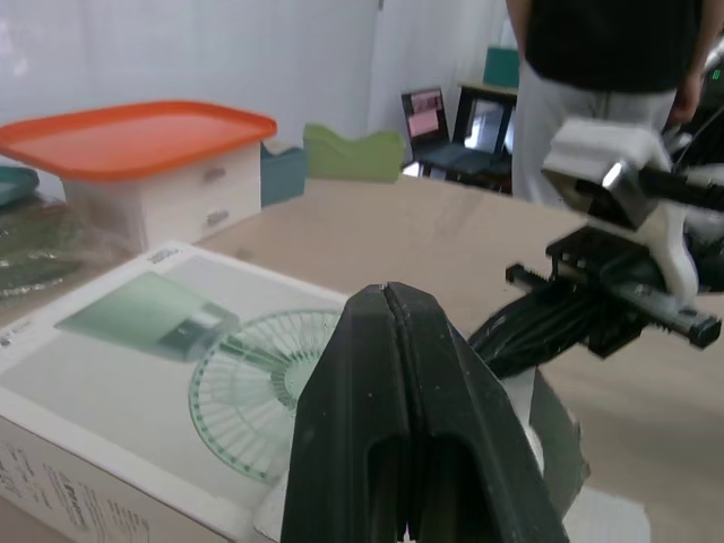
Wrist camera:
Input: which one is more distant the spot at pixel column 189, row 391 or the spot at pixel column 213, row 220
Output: The spot at pixel column 213, row 220
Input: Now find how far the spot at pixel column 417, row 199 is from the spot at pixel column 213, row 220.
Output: 31.7 cm
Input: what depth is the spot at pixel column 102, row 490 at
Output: 16.4 cm
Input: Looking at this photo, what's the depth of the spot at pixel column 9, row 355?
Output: 20.1 cm
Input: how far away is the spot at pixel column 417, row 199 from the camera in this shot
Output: 66.8 cm
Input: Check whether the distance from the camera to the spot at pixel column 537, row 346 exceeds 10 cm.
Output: Yes
